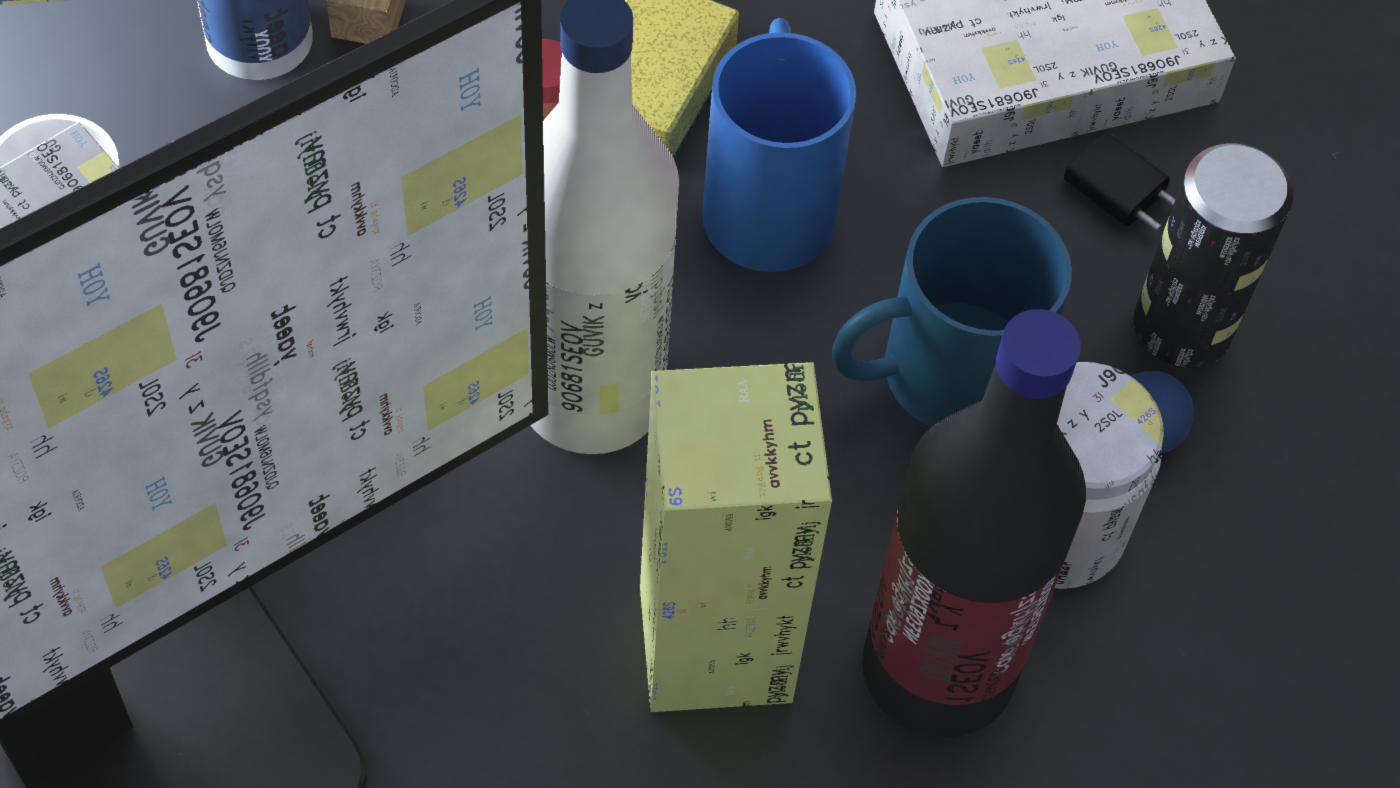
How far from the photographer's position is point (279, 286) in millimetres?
921

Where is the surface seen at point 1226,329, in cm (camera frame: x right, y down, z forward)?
(27.0, -3.3, 125.6)

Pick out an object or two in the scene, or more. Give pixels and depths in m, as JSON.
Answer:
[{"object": "can", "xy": [1212, 254], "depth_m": 1.194}]

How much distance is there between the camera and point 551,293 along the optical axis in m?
1.124

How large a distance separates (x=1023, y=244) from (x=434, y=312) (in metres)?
0.358

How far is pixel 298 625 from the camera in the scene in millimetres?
1191

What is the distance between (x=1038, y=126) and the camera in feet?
4.395

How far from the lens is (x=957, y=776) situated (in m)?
1.167

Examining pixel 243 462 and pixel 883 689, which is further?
pixel 883 689

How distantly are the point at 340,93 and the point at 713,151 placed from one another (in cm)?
42.1

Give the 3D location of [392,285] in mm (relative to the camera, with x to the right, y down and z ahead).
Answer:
(-122, -43, 969)

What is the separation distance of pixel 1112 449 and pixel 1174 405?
105 mm

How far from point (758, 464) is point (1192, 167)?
314mm

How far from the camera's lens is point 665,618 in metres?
1.085

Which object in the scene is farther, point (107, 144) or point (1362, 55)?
point (1362, 55)

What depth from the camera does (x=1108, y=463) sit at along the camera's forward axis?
1.133 meters

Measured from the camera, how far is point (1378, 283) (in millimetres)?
1320
